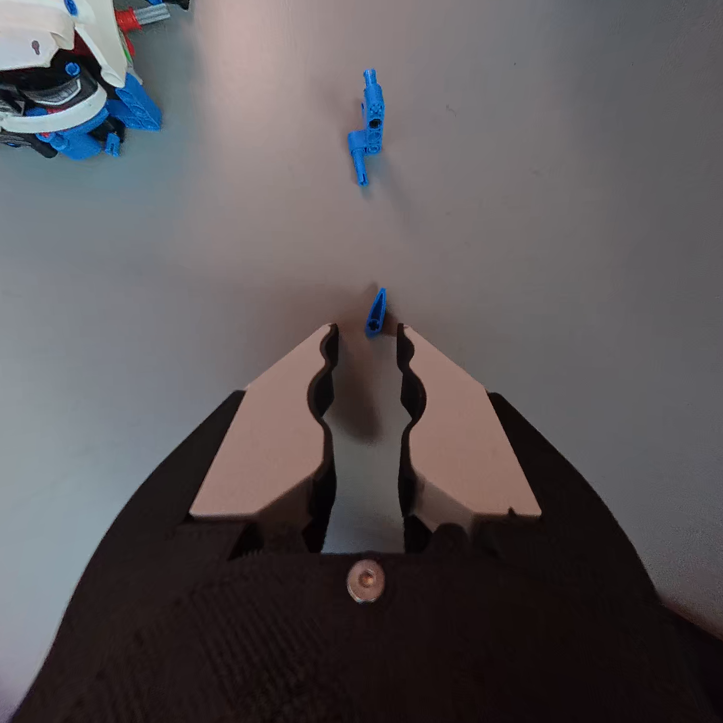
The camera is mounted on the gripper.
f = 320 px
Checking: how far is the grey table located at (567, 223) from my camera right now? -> Maybe 15.8cm.
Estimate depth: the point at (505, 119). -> 16.1cm.
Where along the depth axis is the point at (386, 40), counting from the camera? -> I'd estimate 16.3cm.
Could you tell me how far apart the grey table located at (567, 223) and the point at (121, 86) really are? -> It's about 20.8cm.
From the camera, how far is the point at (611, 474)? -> Close to 15.2cm.
